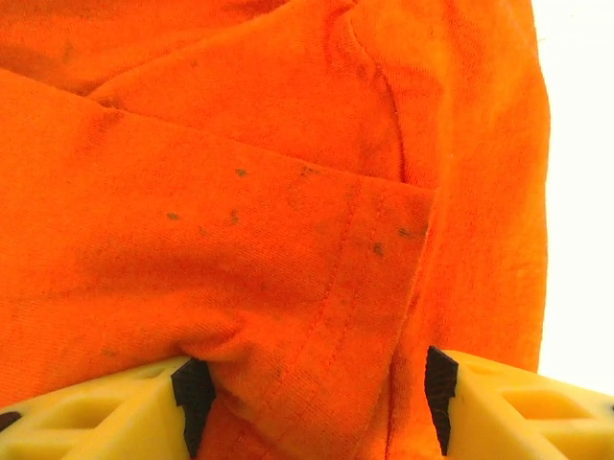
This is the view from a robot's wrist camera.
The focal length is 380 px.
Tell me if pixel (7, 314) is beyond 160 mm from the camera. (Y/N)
N.

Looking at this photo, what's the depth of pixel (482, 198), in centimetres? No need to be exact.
11 cm.

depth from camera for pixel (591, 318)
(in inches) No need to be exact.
5 in.

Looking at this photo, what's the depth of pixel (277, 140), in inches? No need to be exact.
4 in.

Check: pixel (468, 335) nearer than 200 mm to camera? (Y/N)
Y.

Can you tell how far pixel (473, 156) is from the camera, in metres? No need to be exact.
0.11 m.

